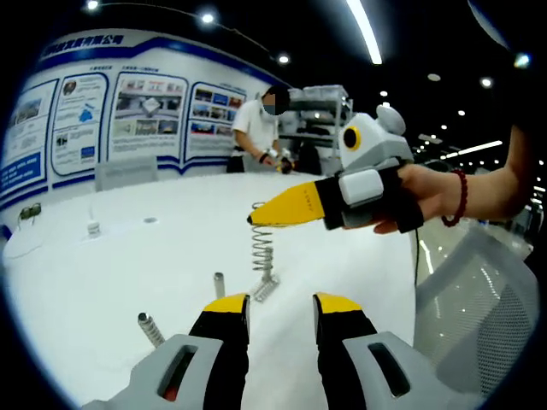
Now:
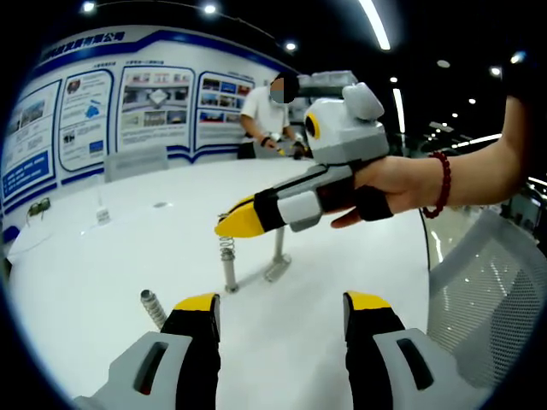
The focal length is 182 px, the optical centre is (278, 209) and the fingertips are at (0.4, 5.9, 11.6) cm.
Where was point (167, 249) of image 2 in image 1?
[160, 268]
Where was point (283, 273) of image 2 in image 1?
[272, 292]
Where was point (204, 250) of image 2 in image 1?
[197, 269]
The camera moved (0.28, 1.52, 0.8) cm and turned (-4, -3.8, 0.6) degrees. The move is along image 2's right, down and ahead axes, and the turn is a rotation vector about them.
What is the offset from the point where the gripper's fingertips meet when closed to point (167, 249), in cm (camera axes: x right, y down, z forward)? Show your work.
Match in image 1: (160, 268)
Lens distortion: too large to triangulate
Estimated depth ≈ 25.6 cm
Right of the camera ≈ -18.4 cm
Down from the camera ≈ 6.7 cm
From the fingertips = (right, down, depth) - fingertips = (-18.4, 6.7, 25.6) - (0.4, 5.9, 11.6) = (-18.8, 0.8, 14.0) cm
Between the fingers? no
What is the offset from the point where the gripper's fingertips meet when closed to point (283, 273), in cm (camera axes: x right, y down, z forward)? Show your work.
Match in image 1: (272, 292)
Lens distortion: small
With the camera's turn undone = (272, 292) rotated by (4, 3.8, -0.6) degrees = (285, 277)
Shift in y = 277 - 273 = 4 px, too small to triangulate
Estimated depth ≈ 23.9 cm
Right of the camera ≈ 0.7 cm
Down from the camera ≈ 8.8 cm
From the fingertips = (right, down, depth) - fingertips = (0.7, 8.8, 23.9) - (0.4, 5.9, 11.6) = (0.3, 2.9, 12.3) cm
Between the fingers? no
